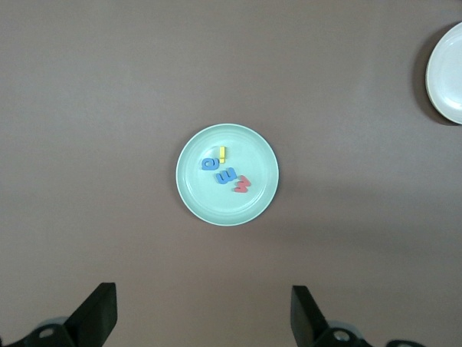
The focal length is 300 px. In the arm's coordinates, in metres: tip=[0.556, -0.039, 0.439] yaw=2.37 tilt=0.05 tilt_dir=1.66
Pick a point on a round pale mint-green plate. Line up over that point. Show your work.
Round pale mint-green plate: pixel (214, 201)
Where the gripper would land: (210, 192)
Error right in the picture ≈ 0.008 m
Error up in the picture ≈ -0.019 m
Picture right, in the arm's axes = (cos(yaw), sin(yaw)) = (cos(2.37), sin(2.37)) = (-0.717, 0.697)
Picture up, in the arm's axes = (-sin(yaw), cos(yaw)) = (-0.697, -0.717)
Move = error right × picture right + error up × picture up = 0.008 × (-0.717, 0.697) + (-0.019) × (-0.697, -0.717) = (0.008, 0.019) m
Target = tip + move = (0.556, -0.039) + (0.008, 0.019) = (0.564, -0.020) m
Distance to move = √(0.008² + 0.019²) = 0.021 m
Lined up before moving (within 0.02 m)? 0.021 ≥ 0.02, so no
